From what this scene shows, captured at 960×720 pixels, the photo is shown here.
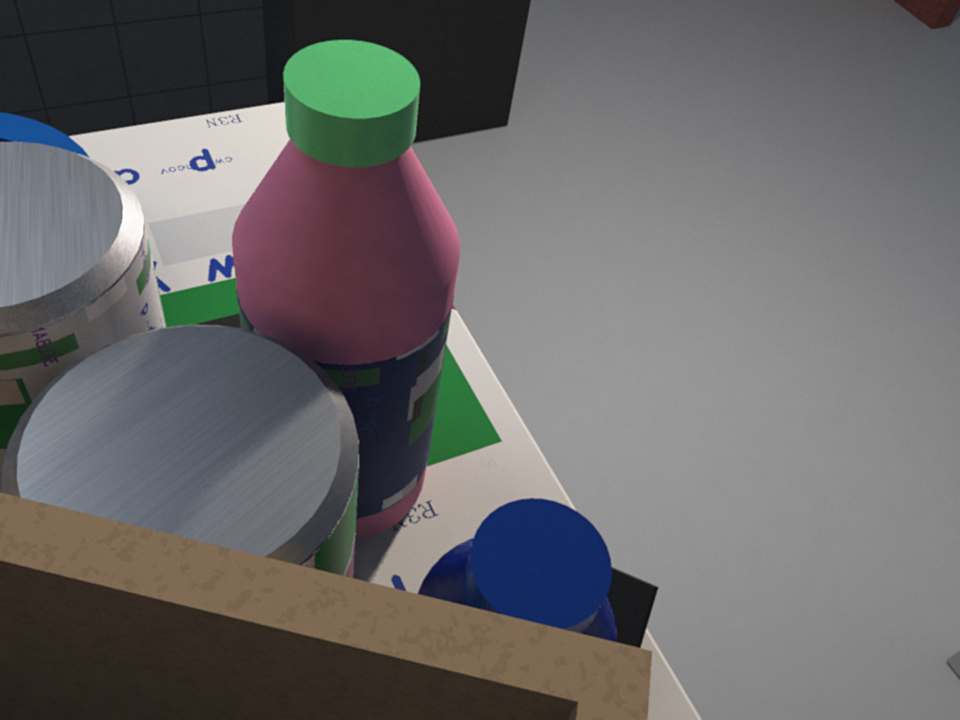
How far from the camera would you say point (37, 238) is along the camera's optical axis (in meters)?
0.205

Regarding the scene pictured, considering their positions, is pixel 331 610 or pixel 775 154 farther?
pixel 775 154

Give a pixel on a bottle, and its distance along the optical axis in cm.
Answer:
(356, 259), 21.0 cm

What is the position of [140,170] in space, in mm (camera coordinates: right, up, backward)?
(-155, 86, -404)

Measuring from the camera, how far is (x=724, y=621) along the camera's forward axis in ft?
3.535

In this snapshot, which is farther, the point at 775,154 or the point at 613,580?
the point at 775,154

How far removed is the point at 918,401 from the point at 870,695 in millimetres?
499

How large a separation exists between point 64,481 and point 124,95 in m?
0.465

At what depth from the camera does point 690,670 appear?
1032mm

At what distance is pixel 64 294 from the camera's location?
0.197 metres

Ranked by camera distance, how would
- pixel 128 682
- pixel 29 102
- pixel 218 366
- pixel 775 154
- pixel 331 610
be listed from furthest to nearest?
pixel 775 154 → pixel 29 102 → pixel 218 366 → pixel 128 682 → pixel 331 610

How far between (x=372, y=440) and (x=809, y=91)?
73.74 inches

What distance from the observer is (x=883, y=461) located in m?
1.268

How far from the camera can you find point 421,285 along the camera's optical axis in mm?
221

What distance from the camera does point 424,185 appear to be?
21.9 centimetres

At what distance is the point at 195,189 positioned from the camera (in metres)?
0.401

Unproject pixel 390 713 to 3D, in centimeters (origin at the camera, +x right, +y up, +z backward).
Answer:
(-1.2, -4.8, -12.1)

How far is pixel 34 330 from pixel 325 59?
0.289 ft
